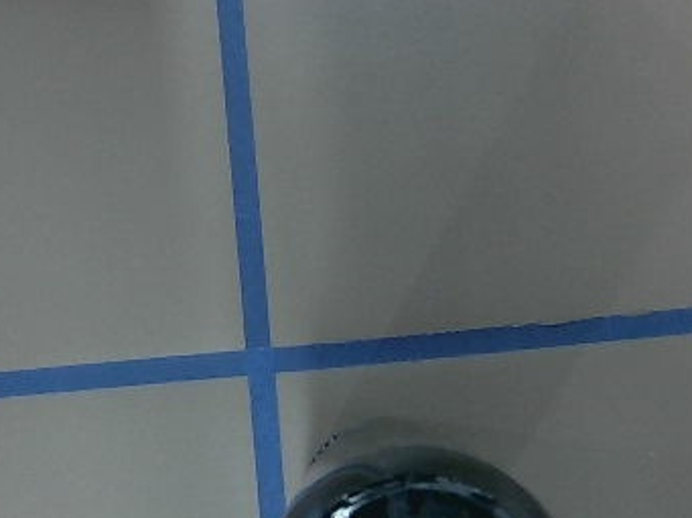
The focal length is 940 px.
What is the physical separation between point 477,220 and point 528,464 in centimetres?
9.5

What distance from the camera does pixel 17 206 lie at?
1.195ft

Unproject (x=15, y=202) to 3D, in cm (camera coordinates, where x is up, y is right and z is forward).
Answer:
(2.1, -12.6, 36.4)

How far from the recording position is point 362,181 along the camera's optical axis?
0.362 meters

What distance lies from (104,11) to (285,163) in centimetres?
9.1

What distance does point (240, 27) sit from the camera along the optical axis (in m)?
0.369

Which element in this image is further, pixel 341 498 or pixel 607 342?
pixel 607 342

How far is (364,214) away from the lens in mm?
360

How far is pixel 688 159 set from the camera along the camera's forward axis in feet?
1.179

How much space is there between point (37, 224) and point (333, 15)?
0.456ft

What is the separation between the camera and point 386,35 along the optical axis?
1.204 feet

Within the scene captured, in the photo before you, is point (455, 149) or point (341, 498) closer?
point (341, 498)

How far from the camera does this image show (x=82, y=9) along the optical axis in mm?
371

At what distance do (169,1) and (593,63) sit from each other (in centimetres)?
16.5

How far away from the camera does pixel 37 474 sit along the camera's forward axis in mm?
354

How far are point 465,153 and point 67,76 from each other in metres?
0.156

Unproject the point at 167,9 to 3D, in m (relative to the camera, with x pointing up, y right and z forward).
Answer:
(0.096, -0.069, 0.370)

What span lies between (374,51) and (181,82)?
2.95 inches

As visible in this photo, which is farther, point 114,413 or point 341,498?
point 114,413

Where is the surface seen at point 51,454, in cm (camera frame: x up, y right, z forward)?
(-7.4, -11.1, 35.4)

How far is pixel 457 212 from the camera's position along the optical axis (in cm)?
36.0
